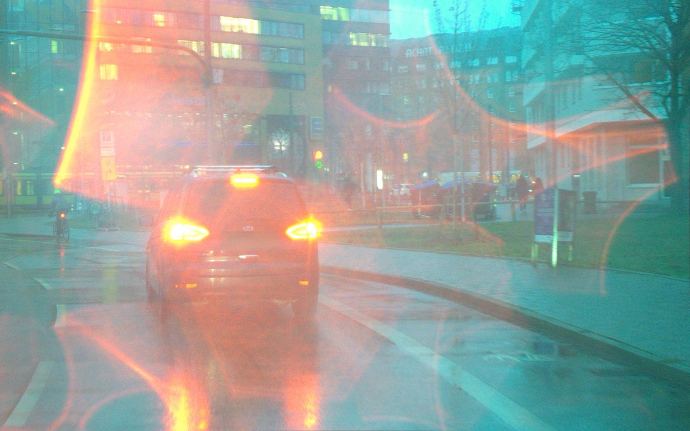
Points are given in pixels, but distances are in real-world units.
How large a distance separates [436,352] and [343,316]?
6.04 feet

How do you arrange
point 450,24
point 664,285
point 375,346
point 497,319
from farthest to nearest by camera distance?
point 450,24, point 664,285, point 497,319, point 375,346

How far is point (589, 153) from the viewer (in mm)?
68924

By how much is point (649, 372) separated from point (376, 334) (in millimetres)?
3403

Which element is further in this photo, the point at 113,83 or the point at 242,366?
the point at 113,83

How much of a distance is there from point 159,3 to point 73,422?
4020 cm

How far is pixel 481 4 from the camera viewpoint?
91.9 feet

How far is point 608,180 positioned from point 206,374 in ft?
156

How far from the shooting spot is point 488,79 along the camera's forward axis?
1103 inches

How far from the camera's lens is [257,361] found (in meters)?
13.3

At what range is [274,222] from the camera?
13360 mm

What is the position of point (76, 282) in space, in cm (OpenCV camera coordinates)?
(-1015, 269, 4694)

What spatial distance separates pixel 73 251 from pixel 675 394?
1544 inches

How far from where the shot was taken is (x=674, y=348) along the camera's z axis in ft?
36.9

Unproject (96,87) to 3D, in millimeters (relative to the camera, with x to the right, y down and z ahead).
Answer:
(-9385, -4684, 47016)

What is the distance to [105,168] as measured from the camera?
155ft

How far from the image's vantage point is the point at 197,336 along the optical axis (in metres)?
13.2

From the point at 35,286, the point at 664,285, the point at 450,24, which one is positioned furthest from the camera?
the point at 35,286

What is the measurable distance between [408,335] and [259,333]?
162 centimetres

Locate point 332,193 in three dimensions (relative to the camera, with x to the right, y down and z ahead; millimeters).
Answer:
(-109, -195, 13510)

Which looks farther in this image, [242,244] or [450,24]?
[450,24]

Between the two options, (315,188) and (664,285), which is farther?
(664,285)

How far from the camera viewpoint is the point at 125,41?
47.0 m
